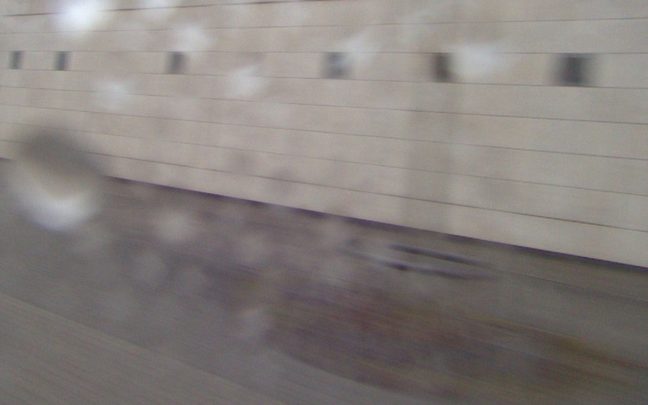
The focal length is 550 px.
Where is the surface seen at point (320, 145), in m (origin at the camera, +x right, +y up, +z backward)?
(-0.10, 1.30, -12.96)

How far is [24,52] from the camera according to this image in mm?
17357

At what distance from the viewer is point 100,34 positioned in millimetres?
15897

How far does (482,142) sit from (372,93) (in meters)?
2.54

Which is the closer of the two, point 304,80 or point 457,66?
point 457,66

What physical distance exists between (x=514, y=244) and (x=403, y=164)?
2655 millimetres

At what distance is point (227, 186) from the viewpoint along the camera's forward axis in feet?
46.0

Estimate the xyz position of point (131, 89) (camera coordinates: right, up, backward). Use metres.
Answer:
(-5.62, 3.15, -15.38)

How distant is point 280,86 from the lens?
13335 mm

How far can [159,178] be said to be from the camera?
15.0 m

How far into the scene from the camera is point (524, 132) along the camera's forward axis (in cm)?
1120

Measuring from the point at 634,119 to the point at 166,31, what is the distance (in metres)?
11.2

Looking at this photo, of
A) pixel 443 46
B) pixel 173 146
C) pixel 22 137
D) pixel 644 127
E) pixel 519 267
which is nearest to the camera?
pixel 443 46

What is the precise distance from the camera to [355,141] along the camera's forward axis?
41.4 ft

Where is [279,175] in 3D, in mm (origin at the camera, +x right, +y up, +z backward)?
(-1111, 635, -13426)

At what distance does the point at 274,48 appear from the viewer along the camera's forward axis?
13444 mm

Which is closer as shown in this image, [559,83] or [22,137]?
[559,83]

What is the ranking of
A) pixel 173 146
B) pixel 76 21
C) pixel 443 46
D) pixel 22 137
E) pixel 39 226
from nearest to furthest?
1. pixel 443 46
2. pixel 39 226
3. pixel 173 146
4. pixel 76 21
5. pixel 22 137

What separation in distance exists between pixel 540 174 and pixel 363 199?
3.56 m

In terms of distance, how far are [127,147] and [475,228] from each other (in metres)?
9.76

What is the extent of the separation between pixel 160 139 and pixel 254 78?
3.42 meters

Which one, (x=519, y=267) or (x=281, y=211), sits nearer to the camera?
(x=519, y=267)

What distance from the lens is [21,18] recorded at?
17496 mm
